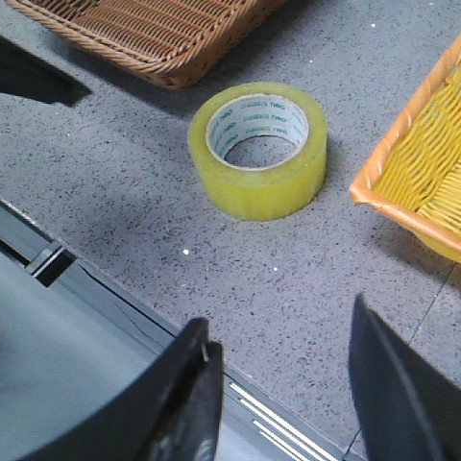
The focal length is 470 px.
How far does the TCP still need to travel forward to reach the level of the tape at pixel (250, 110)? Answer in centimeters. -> 31.7
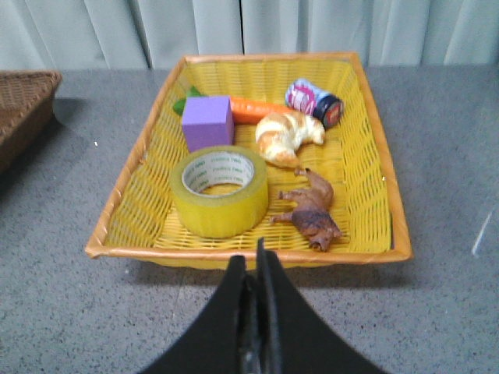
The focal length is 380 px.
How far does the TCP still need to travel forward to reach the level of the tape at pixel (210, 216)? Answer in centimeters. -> 26.0
